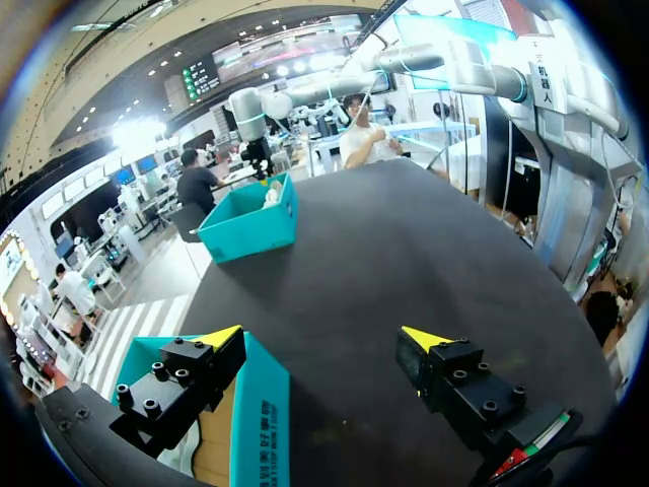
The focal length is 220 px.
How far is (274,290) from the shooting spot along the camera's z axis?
51.6 cm

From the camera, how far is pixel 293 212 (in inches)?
29.95

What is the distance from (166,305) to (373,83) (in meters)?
2.573

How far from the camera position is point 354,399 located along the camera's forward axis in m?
0.269

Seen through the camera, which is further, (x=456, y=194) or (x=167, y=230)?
(x=167, y=230)

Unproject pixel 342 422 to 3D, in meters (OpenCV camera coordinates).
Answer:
(0.029, 0.259, 0.241)

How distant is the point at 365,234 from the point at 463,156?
1.851 meters

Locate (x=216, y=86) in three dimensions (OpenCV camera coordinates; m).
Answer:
(-3.352, -5.112, 4.721)

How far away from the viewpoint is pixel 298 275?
542 mm

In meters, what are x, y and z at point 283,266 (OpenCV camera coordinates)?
(-0.108, 0.050, 0.588)

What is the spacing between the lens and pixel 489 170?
1586 mm

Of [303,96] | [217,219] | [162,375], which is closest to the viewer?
[162,375]

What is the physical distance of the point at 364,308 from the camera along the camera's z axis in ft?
1.344

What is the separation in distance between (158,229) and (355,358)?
19.764ft

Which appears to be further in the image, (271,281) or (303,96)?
(303,96)

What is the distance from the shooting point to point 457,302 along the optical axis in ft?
1.148

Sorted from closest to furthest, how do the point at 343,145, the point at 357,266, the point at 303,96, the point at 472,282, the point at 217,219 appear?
the point at 472,282 < the point at 357,266 < the point at 303,96 < the point at 217,219 < the point at 343,145

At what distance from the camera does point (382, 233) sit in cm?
59.3

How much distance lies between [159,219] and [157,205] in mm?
422

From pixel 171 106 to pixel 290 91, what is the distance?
7.622 meters

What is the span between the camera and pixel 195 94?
4.684 m

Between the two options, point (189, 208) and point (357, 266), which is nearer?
point (357, 266)

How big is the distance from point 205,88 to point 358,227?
24.625 feet
